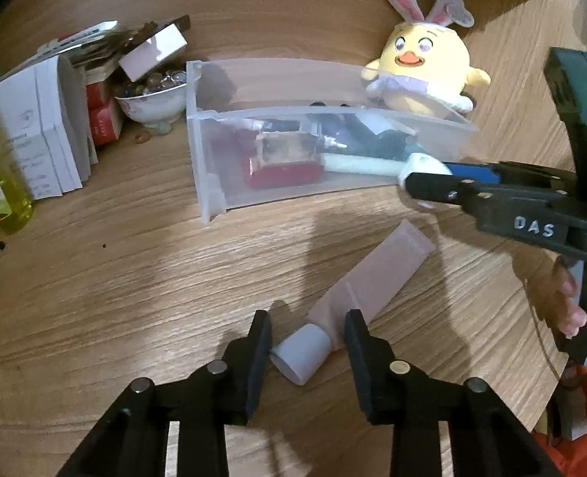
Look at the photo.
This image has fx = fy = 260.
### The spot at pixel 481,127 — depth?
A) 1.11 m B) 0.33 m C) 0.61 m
B) 0.33 m

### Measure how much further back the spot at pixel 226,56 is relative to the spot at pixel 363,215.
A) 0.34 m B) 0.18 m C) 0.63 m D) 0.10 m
D) 0.10 m

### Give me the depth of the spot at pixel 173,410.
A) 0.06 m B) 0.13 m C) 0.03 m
A) 0.06 m

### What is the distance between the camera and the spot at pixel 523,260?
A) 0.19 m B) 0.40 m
A) 0.19 m

